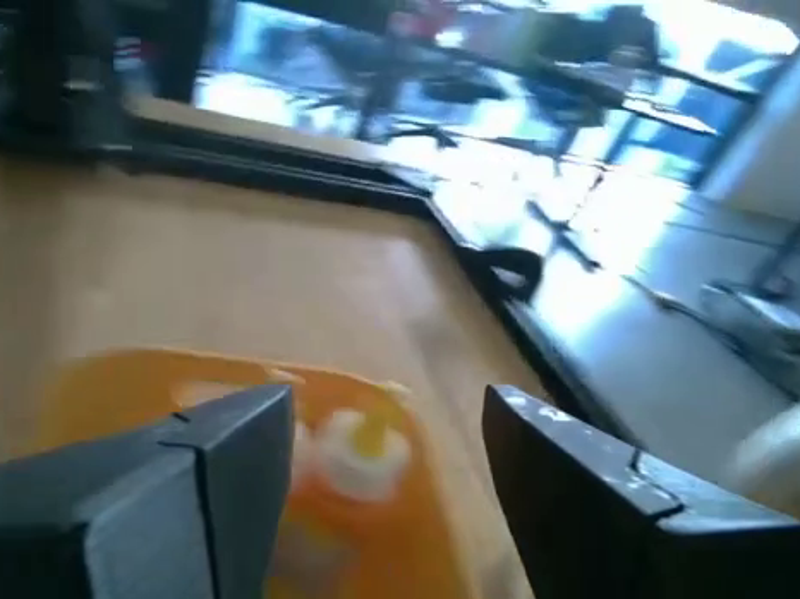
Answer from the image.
Input: What lateral offset separates the yellow-orange bottle seen at 359,453 from the gripper's fingertips?
Output: left 0.5 cm
Input: Along the gripper frame's vertical axis, how far is the yellow-orange bottle seen at 359,453 from where the gripper points?
Output: down 4.9 cm
Input: how far ahead along the gripper direction is the yellow-orange bottle seen at 359,453
Output: 5.6 cm
